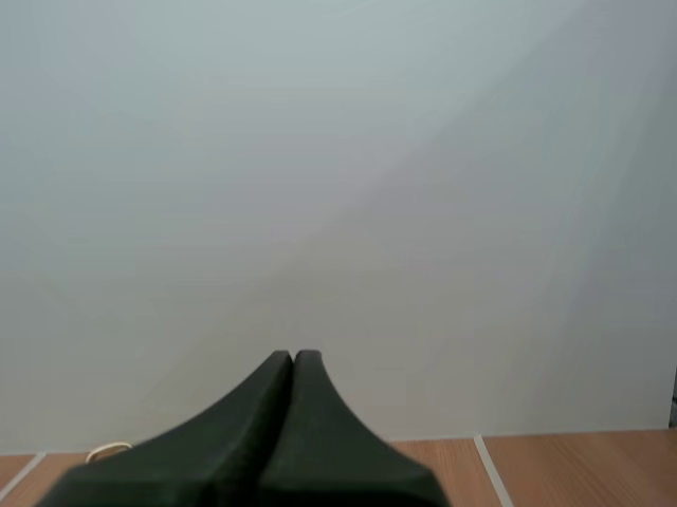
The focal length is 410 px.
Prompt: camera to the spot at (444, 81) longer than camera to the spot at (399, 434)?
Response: no

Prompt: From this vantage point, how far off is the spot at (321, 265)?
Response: 50.2cm

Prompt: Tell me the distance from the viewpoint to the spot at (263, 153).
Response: 46.3cm

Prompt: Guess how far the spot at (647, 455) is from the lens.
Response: 50.4cm

